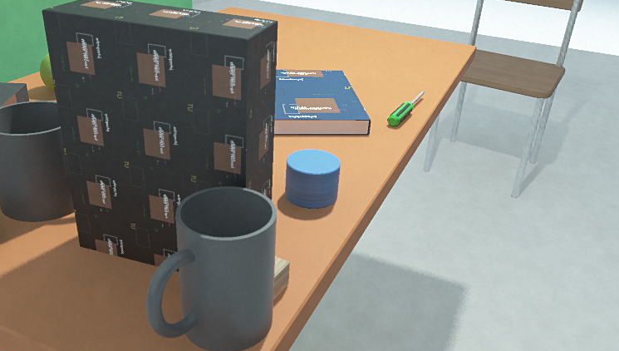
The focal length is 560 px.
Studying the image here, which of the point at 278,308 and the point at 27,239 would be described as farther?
the point at 27,239

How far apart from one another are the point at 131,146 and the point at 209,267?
0.426 ft

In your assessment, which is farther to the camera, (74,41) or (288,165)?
(288,165)

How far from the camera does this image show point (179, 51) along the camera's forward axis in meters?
0.393

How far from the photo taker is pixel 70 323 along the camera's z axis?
428 millimetres

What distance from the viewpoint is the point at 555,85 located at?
7.136 ft

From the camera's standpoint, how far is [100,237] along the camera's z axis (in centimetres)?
49.9

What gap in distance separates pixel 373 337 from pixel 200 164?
4.113 ft

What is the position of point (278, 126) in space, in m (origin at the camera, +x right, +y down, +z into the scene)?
(-0.041, -0.065, 0.751)

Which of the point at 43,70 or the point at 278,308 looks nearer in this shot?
the point at 278,308

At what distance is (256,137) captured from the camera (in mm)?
429

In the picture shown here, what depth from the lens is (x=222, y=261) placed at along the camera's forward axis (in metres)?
0.373

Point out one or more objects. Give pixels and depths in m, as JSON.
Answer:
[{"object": "cylinder", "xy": [311, 178], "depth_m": 0.577}, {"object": "screwdriver", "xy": [402, 111], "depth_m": 0.809}, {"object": "book", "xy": [317, 104], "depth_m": 0.799}, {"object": "box", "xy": [158, 114], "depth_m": 0.422}]

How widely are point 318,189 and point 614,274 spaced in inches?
66.42

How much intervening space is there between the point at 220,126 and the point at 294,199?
20.1 cm

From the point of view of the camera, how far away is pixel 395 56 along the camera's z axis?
3.645 ft

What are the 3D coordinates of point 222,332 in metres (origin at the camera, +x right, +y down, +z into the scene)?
(-0.062, 0.112, 0.403)

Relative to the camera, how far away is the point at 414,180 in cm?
239.5
